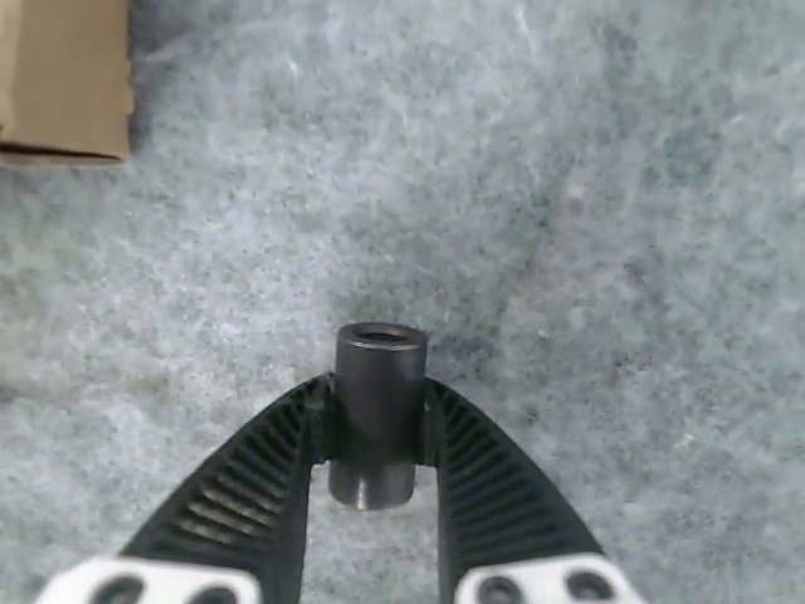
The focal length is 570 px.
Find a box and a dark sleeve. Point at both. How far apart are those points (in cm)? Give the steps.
Box: pixel (57, 76), depth ≈ 10.2 cm
Dark sleeve: pixel (379, 365), depth ≈ 11.1 cm
Offset across the image ≈ 7.8 cm
Depth offset = 11.1 - 10.2 = 0.9 cm
Distance = √(offset across the image² + depth offset²) = √(7.8² + 0.9²) = 7.9 cm
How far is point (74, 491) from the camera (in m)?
0.141
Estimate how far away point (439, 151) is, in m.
0.123
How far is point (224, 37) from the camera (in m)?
0.121
